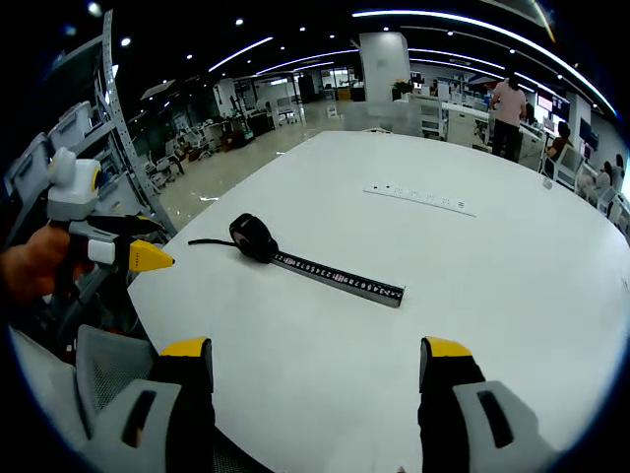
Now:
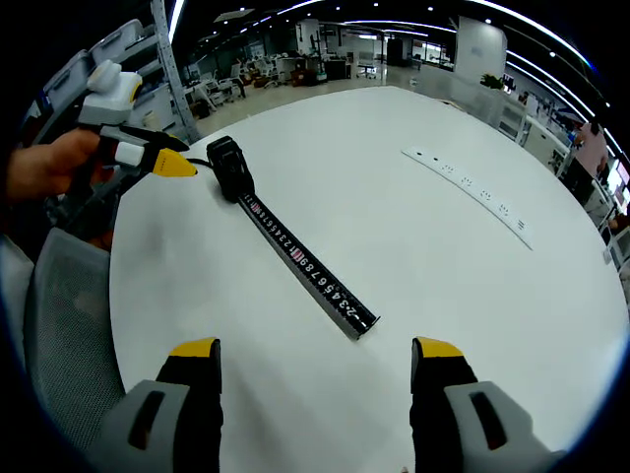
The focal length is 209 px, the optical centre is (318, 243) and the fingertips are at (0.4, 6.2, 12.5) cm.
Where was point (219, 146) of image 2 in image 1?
[243, 223]
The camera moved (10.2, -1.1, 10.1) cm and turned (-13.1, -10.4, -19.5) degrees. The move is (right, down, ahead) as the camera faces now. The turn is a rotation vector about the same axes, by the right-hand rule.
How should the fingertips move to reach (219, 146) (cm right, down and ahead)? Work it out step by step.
Match in image 1: (243, 223)
Lens distortion: too large to triangulate
Depth by eye ≈ 24.3 cm
Right of the camera ≈ -13.8 cm
Down from the camera ≈ -13.4 cm
Offset = (right, down, depth) - fingertips = (-13.8, -13.4, 24.3) - (0.4, 6.2, 12.5) = (-14.2, -19.6, 11.8) cm
Between the fingers? no
